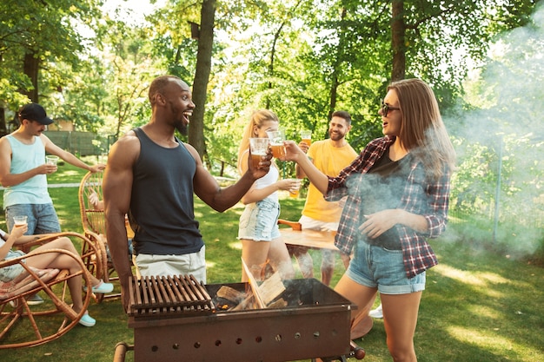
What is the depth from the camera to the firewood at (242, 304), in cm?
238.9
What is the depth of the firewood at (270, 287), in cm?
233.4
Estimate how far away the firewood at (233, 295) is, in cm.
245.3
